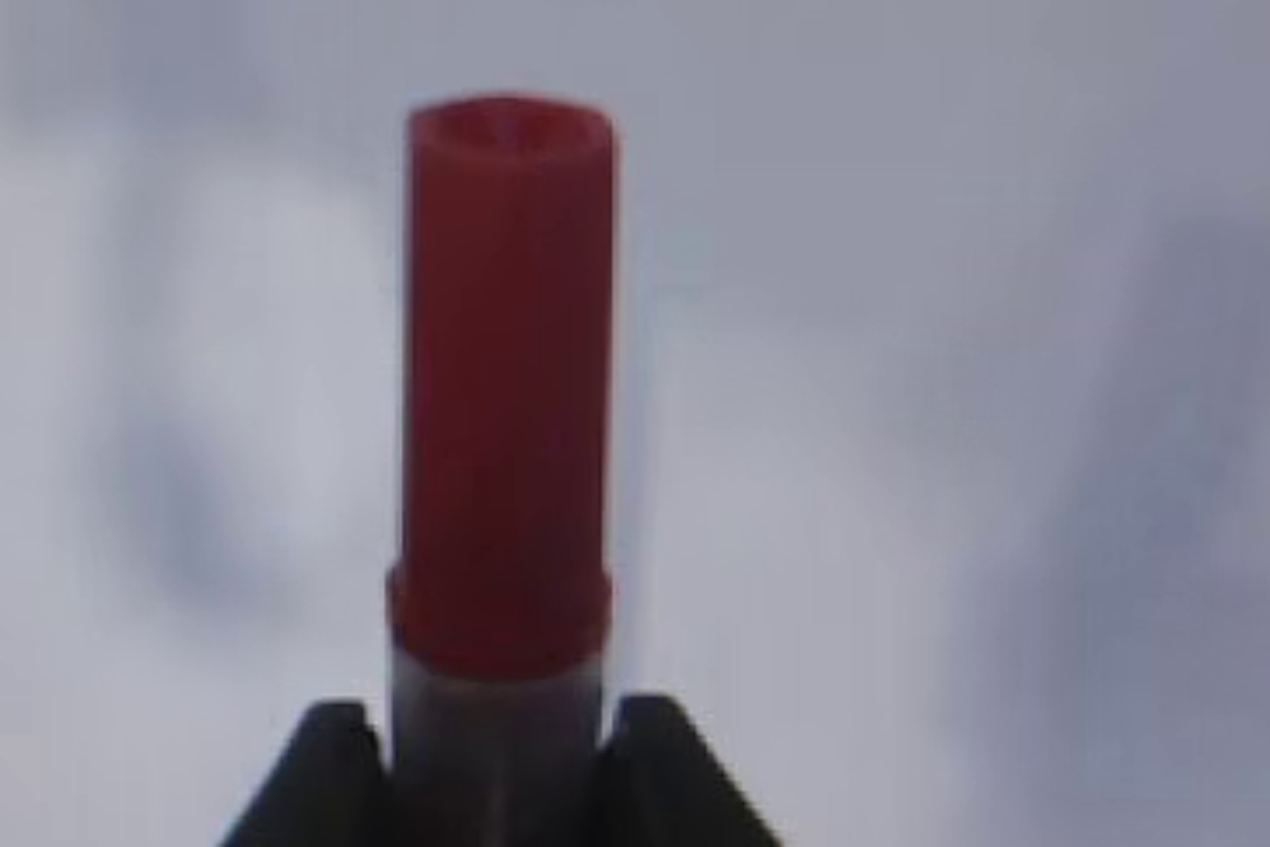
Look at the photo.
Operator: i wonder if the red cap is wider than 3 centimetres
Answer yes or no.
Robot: no
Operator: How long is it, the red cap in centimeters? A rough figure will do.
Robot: about 4 centimetres
